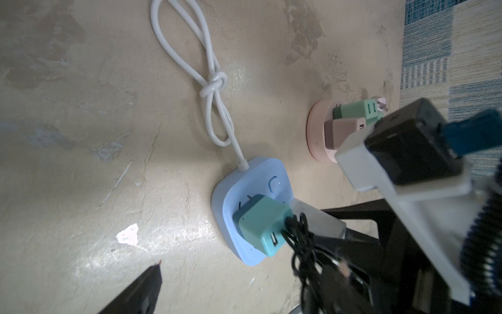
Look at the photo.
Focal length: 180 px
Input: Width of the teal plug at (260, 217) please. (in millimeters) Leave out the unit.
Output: 46
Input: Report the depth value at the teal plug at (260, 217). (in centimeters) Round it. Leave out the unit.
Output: 16
